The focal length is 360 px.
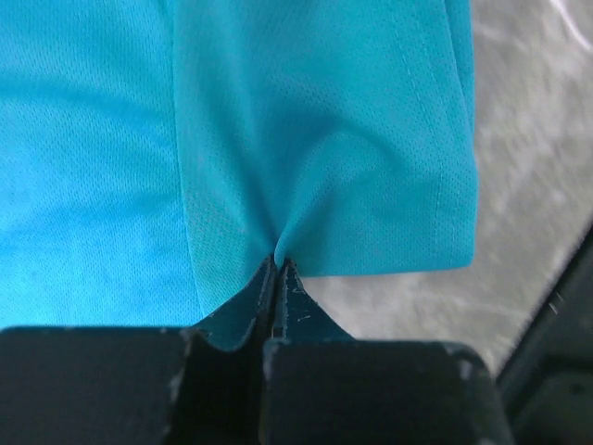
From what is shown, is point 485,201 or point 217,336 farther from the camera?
point 485,201

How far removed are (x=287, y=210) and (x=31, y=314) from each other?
133 millimetres

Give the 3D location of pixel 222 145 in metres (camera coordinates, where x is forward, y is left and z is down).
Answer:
(0.127, 0.025, -0.028)

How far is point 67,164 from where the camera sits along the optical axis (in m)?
0.135

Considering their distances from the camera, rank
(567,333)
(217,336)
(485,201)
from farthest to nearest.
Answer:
(567,333)
(485,201)
(217,336)

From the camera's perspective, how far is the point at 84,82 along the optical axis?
12.1cm

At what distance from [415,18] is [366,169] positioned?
0.048 meters

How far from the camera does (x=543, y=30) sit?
0.108 meters

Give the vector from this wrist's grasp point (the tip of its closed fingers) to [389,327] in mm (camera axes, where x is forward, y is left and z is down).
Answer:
(19, -50, 30)

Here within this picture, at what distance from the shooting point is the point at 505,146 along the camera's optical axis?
0.125m

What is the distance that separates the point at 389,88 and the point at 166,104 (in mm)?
75

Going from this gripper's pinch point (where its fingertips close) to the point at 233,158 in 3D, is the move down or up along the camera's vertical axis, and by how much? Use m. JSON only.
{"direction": "up", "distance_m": 0.041}

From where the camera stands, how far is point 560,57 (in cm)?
11.1

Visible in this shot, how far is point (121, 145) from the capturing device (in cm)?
13.1

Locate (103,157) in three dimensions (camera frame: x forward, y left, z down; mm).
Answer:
(133, 71, -25)

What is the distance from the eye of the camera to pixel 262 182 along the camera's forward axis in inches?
5.27

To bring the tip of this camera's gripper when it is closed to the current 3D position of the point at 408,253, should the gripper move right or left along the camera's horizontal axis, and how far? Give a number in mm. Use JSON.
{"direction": "right", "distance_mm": 50}

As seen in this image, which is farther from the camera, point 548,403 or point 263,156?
point 548,403

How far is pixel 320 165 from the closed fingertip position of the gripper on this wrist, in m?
0.046

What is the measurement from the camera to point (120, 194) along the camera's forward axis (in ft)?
0.456

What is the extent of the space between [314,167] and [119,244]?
3.44 inches

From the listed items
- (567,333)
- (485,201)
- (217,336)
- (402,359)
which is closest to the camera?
(402,359)

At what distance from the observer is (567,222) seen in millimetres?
139

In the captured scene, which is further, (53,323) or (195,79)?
(53,323)

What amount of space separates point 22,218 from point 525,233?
20.2 cm

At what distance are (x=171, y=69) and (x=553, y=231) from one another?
6.05 inches

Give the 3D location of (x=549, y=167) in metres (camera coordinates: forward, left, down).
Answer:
(0.129, -0.091, -0.021)
